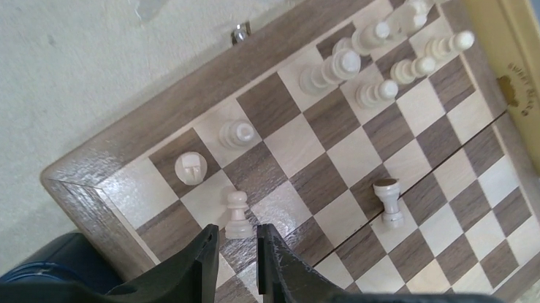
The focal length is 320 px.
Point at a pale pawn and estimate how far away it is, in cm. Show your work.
Position in the image: (375, 94)
Edge pixels: (357, 99), (397, 89)
Size in pixels = sqrt((397 - 357)^2 + (99 - 89)^2) = 41 px
Physical size: about 2.5 cm
Distance from the camera = focal length * physical size / size in pixels = 320 * 2.5 / 41 = 19.5 cm
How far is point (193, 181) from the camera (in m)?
0.151
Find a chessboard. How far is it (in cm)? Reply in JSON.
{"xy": [476, 241], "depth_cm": 24.1}
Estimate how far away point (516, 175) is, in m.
0.244
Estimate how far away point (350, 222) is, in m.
0.212
